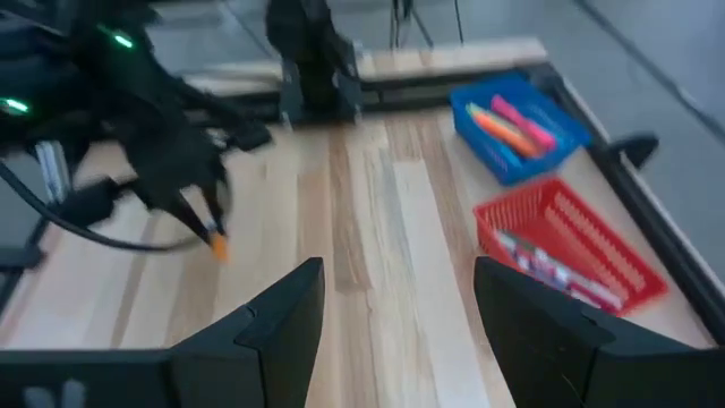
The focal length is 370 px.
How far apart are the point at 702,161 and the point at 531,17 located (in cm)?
140.0

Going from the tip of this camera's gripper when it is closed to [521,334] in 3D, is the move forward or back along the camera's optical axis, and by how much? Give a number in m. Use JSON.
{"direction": "back", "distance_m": 0.030}

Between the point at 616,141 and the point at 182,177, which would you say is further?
the point at 616,141

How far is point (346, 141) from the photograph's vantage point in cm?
54.0

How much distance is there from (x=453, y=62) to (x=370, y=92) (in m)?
0.175

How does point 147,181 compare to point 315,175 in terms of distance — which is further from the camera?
point 315,175

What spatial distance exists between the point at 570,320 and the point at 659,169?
1.999m

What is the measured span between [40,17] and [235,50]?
2.335m

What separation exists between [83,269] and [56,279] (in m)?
0.029

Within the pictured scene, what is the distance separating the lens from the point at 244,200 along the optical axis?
1.574 ft

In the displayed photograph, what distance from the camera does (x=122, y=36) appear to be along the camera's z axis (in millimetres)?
274

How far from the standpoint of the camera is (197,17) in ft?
8.594

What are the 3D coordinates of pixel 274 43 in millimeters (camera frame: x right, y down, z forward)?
(-117, -213, 482)

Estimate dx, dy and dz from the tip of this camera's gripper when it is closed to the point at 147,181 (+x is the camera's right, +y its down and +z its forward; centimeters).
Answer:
(-19.0, -3.8, 19.5)

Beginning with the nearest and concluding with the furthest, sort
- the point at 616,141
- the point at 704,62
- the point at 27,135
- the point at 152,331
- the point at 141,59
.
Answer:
the point at 27,135 < the point at 141,59 < the point at 152,331 < the point at 616,141 < the point at 704,62

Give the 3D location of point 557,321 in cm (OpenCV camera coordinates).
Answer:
(3.6, 2.1, 6.7)

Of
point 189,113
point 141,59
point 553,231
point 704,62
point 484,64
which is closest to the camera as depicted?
point 141,59

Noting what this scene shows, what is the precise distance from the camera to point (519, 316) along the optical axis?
0.080 metres

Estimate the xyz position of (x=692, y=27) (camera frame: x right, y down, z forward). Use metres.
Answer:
(2.062, -1.113, 2.285)

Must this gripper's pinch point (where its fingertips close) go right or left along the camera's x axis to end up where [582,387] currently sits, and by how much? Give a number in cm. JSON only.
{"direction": "right", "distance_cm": 2.6}

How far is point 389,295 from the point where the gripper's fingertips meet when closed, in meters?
0.292

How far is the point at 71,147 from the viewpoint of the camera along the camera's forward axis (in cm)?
53.3

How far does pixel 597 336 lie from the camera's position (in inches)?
2.40

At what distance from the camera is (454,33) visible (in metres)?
2.366

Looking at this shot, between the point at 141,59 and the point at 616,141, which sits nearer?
the point at 141,59

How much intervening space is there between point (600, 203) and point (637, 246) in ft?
0.211

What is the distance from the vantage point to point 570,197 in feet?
1.295
